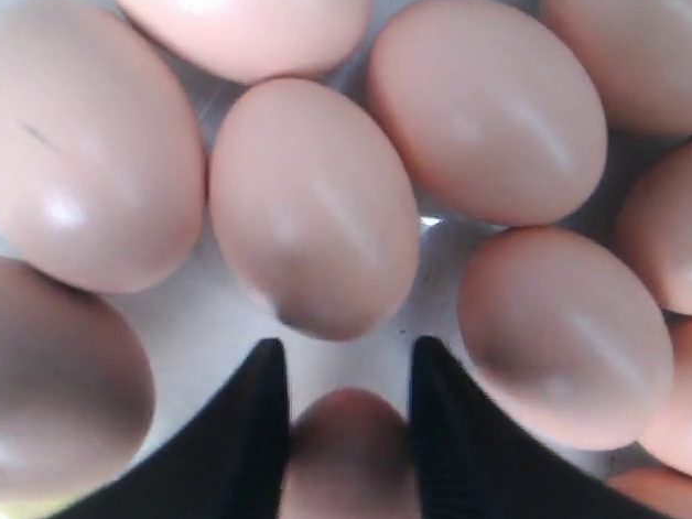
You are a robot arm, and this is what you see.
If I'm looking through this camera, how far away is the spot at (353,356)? Estimated at 152 mm.
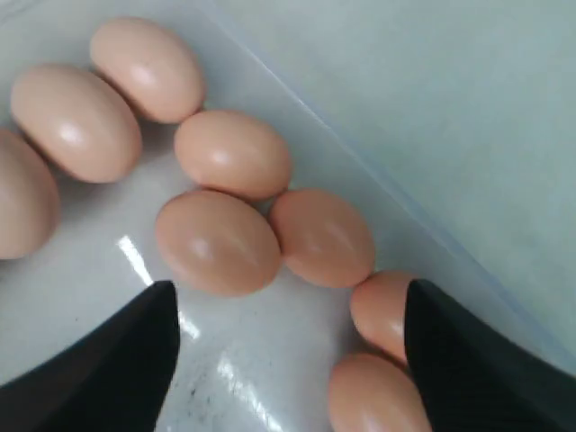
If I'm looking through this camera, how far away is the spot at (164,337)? Estimated at 106 mm.
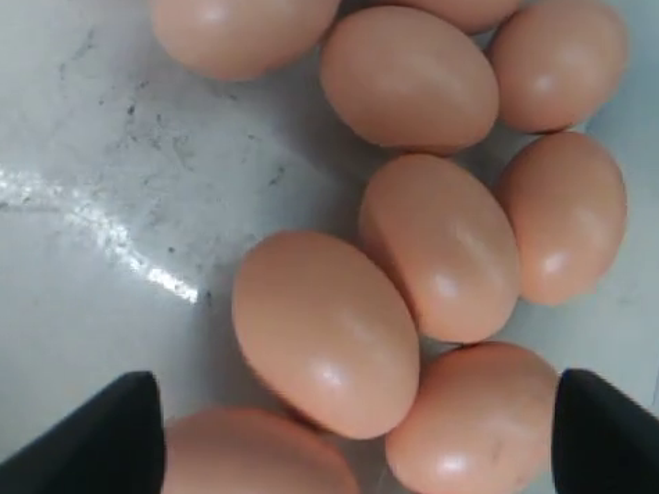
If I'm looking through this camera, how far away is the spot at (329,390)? Estimated at 160 mm.
